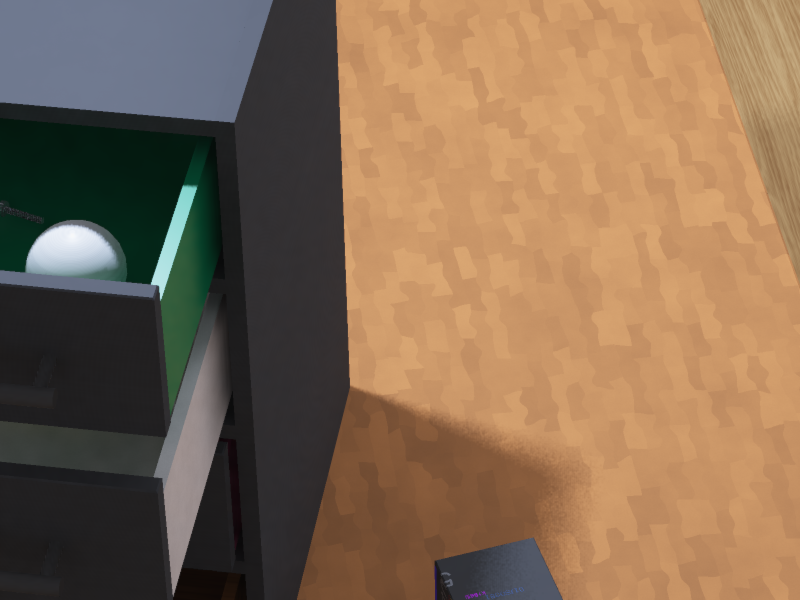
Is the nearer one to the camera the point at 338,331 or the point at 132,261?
the point at 132,261

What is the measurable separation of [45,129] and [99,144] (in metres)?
0.04

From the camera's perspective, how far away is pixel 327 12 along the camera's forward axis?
2.15m

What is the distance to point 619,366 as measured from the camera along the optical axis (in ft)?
7.93

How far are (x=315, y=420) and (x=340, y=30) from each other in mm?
544

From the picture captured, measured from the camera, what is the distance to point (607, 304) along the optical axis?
246.7 centimetres

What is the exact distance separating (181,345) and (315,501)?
1.427ft

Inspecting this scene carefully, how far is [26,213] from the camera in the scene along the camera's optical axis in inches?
78.03

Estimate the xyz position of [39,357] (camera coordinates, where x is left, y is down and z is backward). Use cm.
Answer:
(19.3, 3.1, -182.5)

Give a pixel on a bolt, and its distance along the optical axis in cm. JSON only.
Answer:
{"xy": [18, 213], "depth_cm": 198.3}

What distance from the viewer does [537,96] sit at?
265.0 centimetres

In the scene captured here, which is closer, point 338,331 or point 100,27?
point 100,27

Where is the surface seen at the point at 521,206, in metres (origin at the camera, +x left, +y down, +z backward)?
(-0.091, -0.070, -2.551)

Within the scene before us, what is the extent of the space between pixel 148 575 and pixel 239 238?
19.8 centimetres

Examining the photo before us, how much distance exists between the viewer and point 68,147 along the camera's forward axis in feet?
6.68

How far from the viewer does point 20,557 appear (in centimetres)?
189.2

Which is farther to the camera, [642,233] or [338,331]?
[642,233]

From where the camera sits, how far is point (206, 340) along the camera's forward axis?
195.9cm
